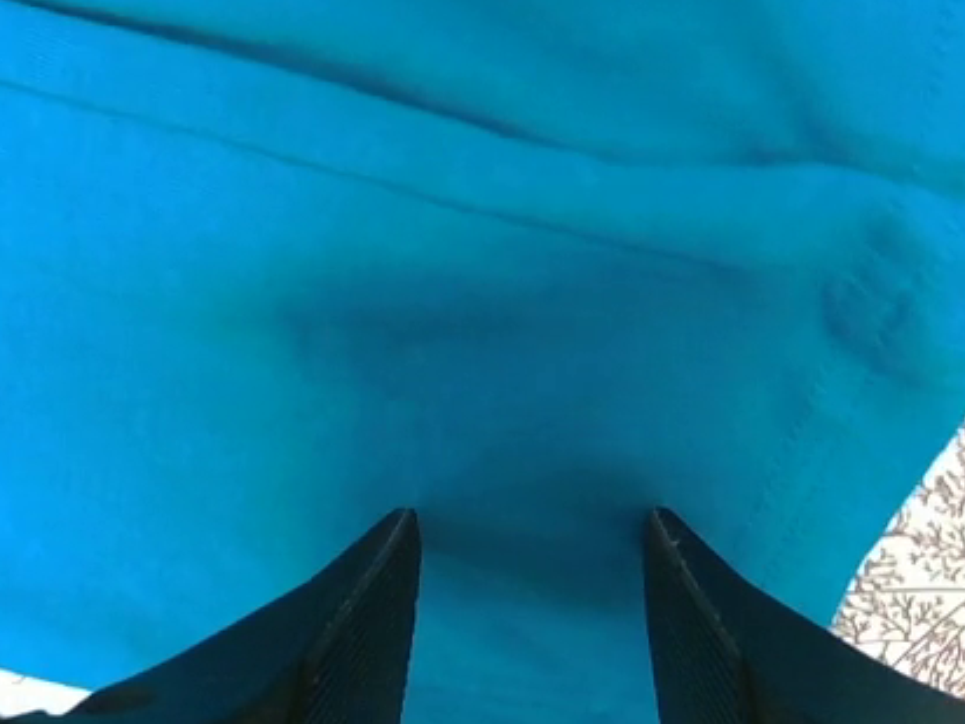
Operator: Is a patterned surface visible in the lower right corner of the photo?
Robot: Yes, it is.
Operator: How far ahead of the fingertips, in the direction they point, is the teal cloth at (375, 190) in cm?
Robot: Roughly 2.7cm.
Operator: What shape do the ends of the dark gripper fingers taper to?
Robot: Narrow, rounded tips
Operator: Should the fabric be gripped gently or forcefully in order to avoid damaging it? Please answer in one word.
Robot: Gently
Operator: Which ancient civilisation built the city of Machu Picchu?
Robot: Machu Picchu was built by the Inca civilisation.
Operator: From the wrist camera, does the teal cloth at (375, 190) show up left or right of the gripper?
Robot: Going by the photo, left.
